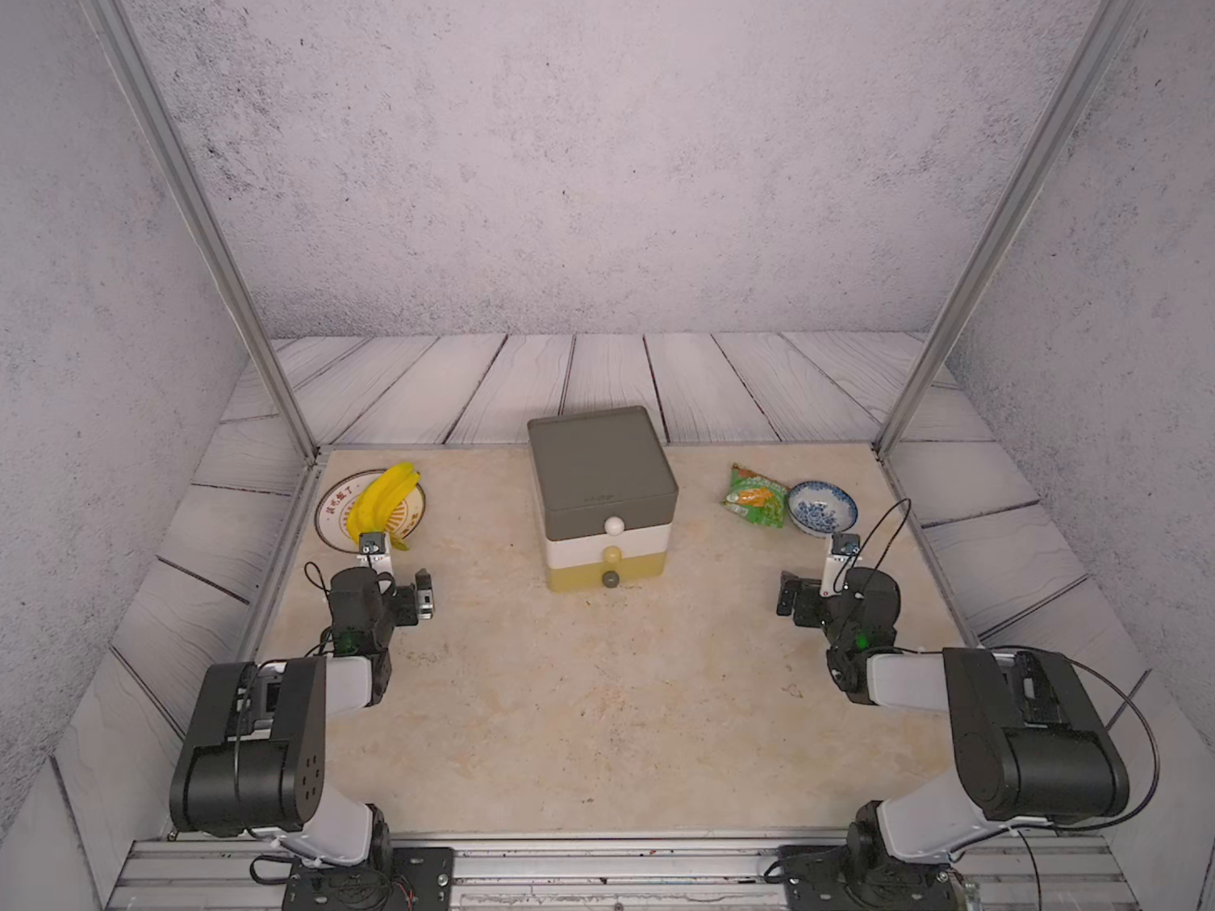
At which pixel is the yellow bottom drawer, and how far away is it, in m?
(612, 574), 0.998 m
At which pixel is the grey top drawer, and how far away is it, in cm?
(600, 472), 91.1 cm
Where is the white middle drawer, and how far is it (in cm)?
(637, 542), 94.5 cm
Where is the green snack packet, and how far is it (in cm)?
(756, 498), 108.3 cm
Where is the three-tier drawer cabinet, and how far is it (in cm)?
(605, 482), 89.6 cm
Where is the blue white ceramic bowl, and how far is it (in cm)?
(815, 507), 111.7 cm
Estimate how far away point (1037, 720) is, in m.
0.515
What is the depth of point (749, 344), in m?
1.098
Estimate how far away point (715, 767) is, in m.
0.838
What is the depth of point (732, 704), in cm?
89.5
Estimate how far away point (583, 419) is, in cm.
99.4
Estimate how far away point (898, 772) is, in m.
0.834
